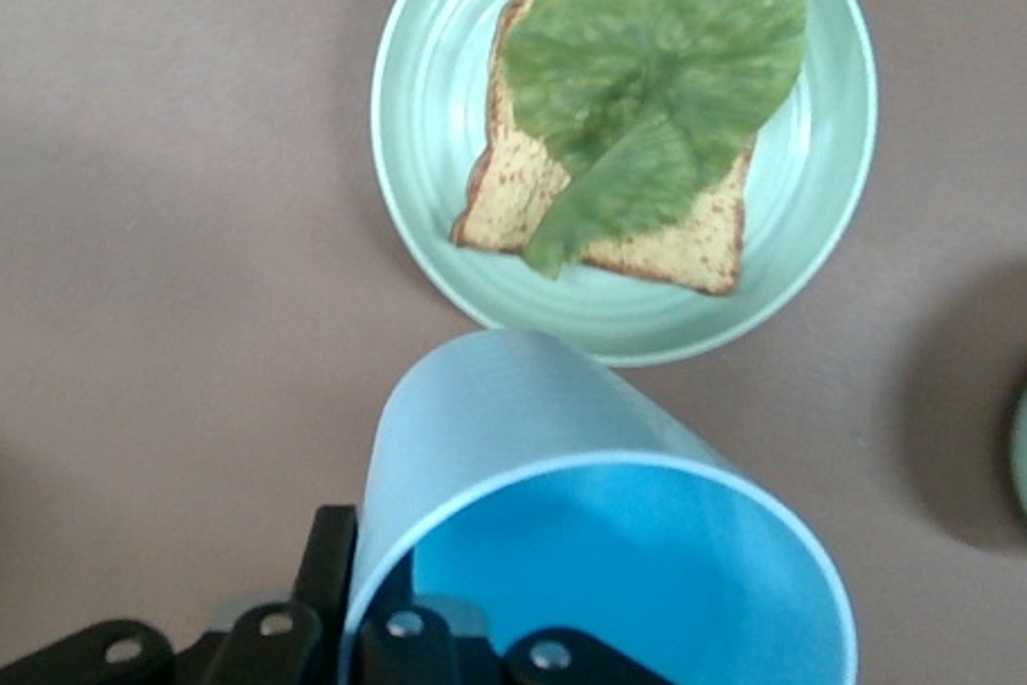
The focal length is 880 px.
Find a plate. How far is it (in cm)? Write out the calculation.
Location: (433, 64)
Edge pixels: (387, 29), (864, 177)
Size in the image = √((864 − 387)² + (177 − 29)²) = 499 px
Physical size ≈ 19.7 cm
Distance from the camera = focal length × physical size ÷ size in the image = 880 × 19.7 ÷ 499 = 34.7 cm
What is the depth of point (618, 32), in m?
0.333
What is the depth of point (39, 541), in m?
0.382
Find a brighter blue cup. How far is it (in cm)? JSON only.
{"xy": [552, 499], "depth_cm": 21.8}
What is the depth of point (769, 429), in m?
0.382
